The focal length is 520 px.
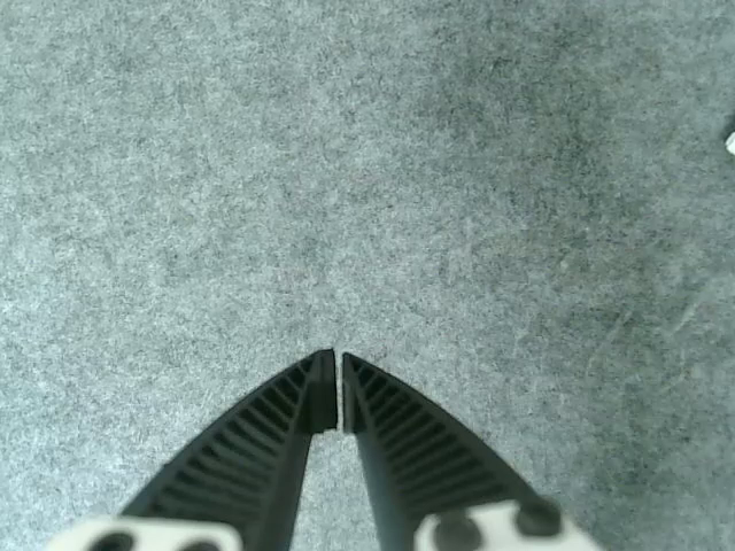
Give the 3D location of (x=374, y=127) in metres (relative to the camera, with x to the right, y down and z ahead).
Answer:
(0.004, -0.070, 0.245)

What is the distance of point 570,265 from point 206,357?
0.609 ft

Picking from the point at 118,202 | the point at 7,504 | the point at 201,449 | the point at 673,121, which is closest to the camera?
the point at 201,449

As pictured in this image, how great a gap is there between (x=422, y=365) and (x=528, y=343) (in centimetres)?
5.3

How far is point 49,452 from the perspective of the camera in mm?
282

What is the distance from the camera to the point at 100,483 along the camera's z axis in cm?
28.1

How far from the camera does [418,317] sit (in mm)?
255

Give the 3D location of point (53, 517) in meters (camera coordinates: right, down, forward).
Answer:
(-0.173, 0.133, 0.287)

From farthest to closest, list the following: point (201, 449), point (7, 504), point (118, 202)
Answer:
point (7, 504)
point (118, 202)
point (201, 449)

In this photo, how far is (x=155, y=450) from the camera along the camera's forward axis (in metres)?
0.276

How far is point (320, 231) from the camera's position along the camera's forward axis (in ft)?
0.831

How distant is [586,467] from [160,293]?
0.754ft

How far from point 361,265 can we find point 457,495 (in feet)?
0.584

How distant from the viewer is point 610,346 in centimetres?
24.8

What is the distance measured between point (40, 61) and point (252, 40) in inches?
4.26

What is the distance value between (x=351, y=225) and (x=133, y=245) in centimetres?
11.1

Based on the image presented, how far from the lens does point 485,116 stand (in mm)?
240

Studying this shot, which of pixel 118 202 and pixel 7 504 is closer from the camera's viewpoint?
pixel 118 202

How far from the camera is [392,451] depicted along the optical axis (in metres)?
0.093

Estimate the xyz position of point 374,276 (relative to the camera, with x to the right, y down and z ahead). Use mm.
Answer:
(5, 0, 254)

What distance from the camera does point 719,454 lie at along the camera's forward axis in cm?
24.9

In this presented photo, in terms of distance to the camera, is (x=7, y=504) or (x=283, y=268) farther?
(x=7, y=504)
